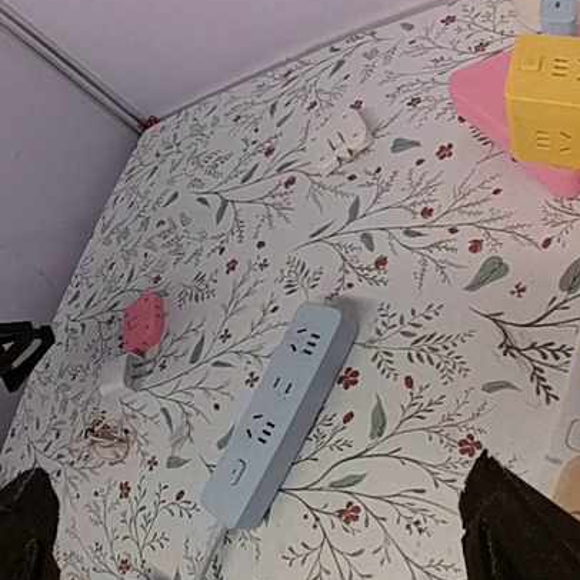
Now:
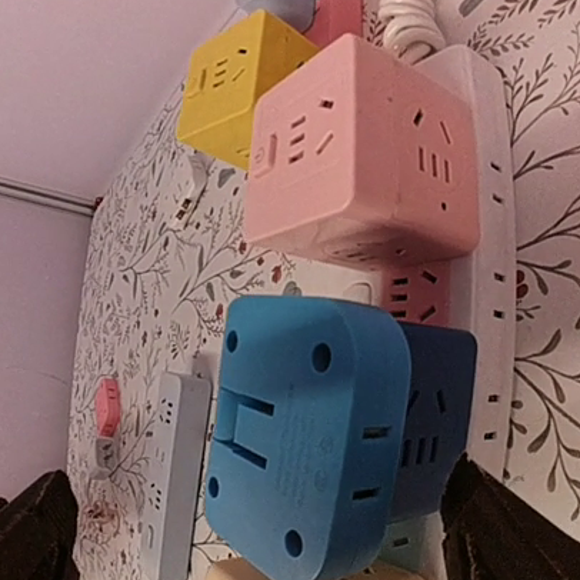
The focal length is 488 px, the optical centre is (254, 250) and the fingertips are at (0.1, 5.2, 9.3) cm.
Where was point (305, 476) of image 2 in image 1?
out of view
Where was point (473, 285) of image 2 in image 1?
out of view
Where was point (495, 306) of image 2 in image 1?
out of view
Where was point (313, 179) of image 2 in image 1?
out of view
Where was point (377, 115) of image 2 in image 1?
out of view
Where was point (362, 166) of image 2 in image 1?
out of view
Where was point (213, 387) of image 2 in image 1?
[361, 331]
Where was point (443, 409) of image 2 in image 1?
out of view
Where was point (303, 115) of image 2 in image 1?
out of view
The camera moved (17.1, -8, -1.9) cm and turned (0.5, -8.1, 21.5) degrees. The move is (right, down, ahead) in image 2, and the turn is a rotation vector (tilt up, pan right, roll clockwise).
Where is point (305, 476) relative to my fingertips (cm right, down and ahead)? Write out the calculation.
In image 1: out of view, so can't triangulate
Estimated depth ≈ 9.0 cm
Right of the camera ≈ 1.0 cm
Down from the camera ≈ 4.5 cm
From the fingertips = (right, down, depth) − fingertips = (1.0, 4.5, 9.0) − (0.1, 5.2, 9.3) = (0.9, -0.7, -0.3) cm
Between the fingers? yes
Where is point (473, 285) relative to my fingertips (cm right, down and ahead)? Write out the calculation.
In image 1: out of view, so can't triangulate
Estimated depth ≈ 14.8 cm
Right of the camera ≈ 7.1 cm
Down from the camera ≈ 1.1 cm
From the fingertips = (right, down, depth) − fingertips = (7.1, 1.1, 14.8) − (0.1, 5.2, 9.3) = (7.0, -4.1, 5.5) cm
Between the fingers? no
